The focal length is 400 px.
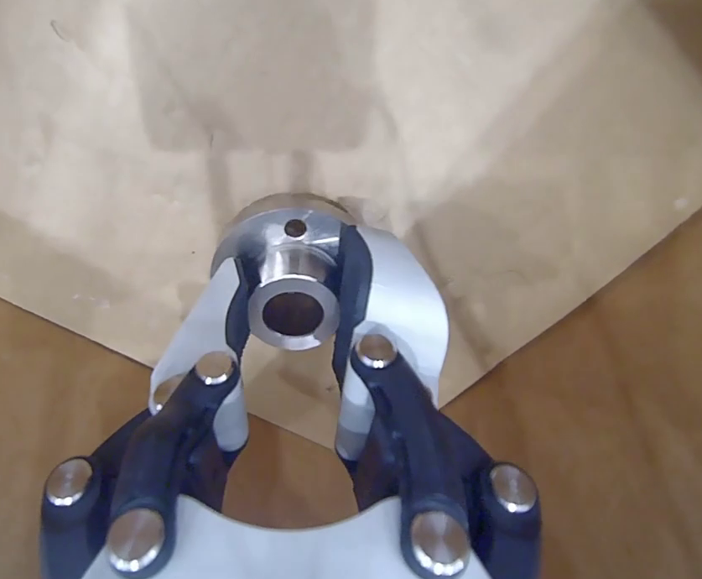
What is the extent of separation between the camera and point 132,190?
0.123 m

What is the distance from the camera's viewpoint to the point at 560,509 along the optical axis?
0.137 metres

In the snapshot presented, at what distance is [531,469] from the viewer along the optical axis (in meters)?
0.151

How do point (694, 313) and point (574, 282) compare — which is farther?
point (574, 282)

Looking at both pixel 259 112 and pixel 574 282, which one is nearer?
pixel 259 112

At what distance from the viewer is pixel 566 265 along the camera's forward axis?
15.3cm

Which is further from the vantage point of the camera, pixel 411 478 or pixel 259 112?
pixel 259 112

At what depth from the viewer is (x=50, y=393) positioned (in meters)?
0.137

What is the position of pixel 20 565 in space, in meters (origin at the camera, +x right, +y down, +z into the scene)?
(-0.094, 0.080, 0.103)

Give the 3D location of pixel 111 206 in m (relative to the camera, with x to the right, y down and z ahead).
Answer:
(-0.082, -0.028, 0.125)

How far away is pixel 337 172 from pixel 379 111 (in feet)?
0.073

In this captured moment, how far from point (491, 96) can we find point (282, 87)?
60 millimetres

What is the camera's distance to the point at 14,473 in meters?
0.115

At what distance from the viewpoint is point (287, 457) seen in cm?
19.0

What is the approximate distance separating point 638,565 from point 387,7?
0.163 meters

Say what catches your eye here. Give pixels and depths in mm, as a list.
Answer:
- shiny flanged metal bushing [288, 315]: 120 mm

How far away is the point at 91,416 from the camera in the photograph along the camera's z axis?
143 mm

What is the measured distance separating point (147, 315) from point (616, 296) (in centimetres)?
17.9
